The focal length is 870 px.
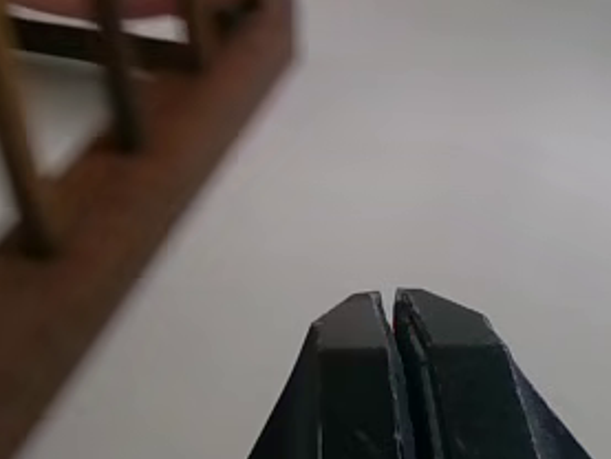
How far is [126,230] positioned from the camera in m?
0.184

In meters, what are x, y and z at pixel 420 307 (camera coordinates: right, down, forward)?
(0.011, 0.008, 0.086)

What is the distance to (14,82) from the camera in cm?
15.0

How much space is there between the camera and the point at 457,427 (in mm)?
70

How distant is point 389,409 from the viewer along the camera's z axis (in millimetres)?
72

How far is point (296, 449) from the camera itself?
70 mm

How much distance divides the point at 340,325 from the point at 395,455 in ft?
0.064

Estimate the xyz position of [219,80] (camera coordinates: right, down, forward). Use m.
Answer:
(-0.022, -0.038, 0.223)

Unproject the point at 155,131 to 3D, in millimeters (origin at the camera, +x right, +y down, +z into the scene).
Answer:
(-35, -23, 206)

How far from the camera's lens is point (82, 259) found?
17.4cm

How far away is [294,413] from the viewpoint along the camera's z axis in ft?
0.246

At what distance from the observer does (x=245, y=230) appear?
202mm

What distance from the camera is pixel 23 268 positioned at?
0.558 ft
